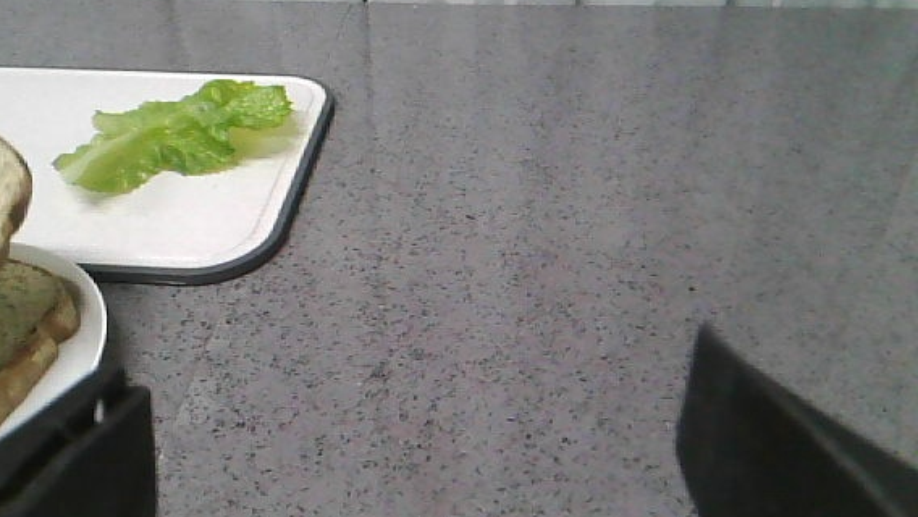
Should a person facing the camera turn right to look at the lettuce?
Answer:
yes
If you stood where the camera is, facing the same way, which way, right or left, would you turn your head to look straight at the lettuce?
Answer:
left
